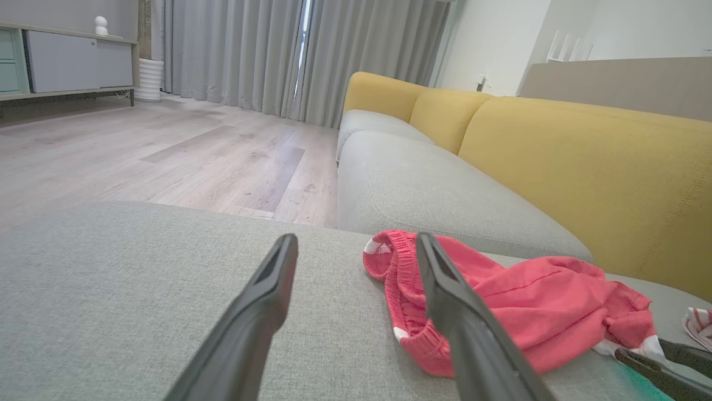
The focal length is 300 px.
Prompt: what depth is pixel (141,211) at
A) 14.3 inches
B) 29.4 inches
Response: A)

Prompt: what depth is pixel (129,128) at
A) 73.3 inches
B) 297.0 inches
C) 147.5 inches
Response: A)

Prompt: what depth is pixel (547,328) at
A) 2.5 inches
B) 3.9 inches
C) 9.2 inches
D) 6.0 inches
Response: C)

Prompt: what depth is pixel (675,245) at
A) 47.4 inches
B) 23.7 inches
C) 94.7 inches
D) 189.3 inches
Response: B)

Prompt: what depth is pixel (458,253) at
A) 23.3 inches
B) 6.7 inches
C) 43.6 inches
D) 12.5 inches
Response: D)

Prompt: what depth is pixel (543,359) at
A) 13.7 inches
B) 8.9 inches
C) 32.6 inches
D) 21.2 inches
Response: B)

